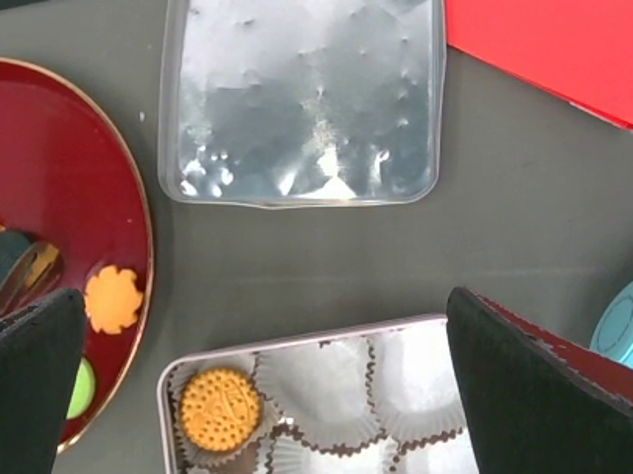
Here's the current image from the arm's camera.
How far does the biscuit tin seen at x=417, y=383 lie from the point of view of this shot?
About 35.7cm
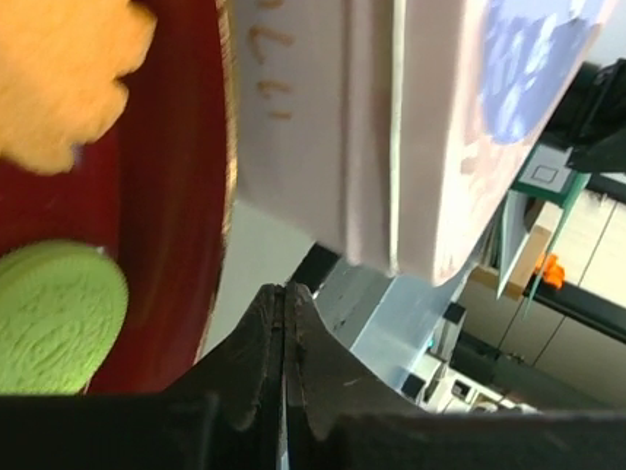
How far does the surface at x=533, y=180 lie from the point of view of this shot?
About 70.8cm
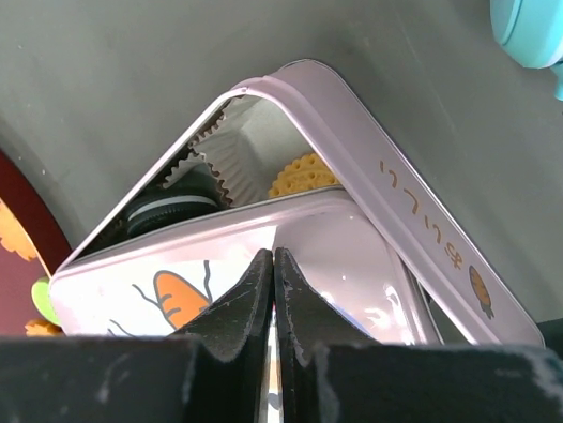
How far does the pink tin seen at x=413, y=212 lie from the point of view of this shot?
About 15.5cm
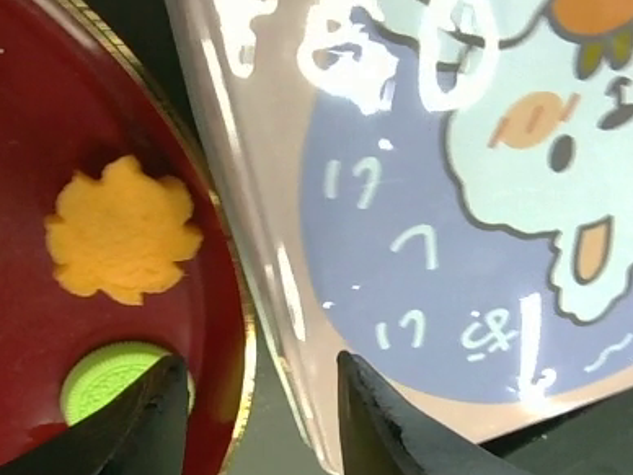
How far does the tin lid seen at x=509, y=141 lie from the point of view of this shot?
About 16.3cm
